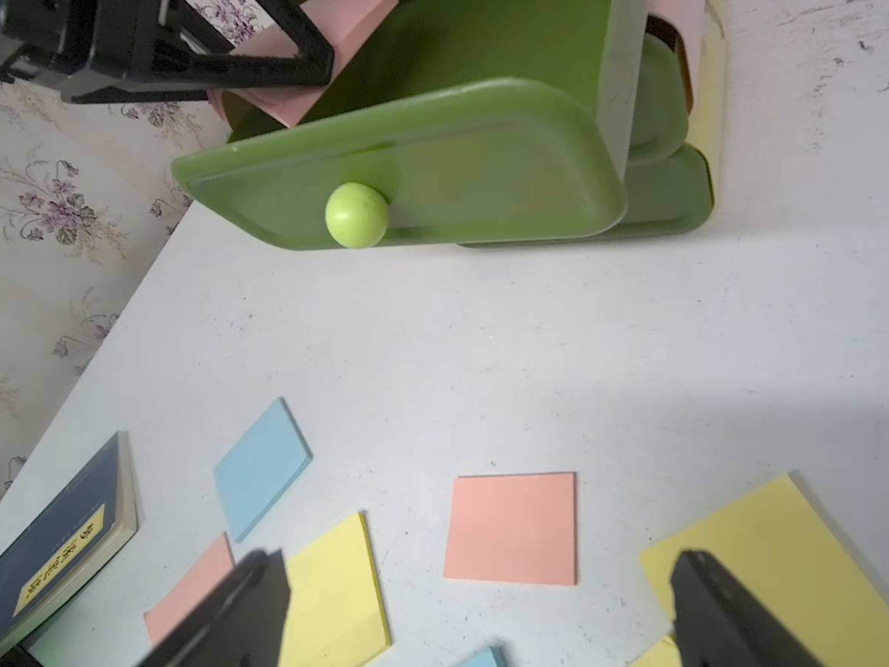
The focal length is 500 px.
Prompt: To bring the light blue sticky note at [270, 457] into the middle of the view after focusing on the pink sticky note at [514, 513], should I tell the operator to pan right or left?
Response: left

Prompt: If I drag the light blue sticky note at [270, 457] straight away from the pink sticky note at [514, 513], which way does it move in the image, left or right?
Response: left

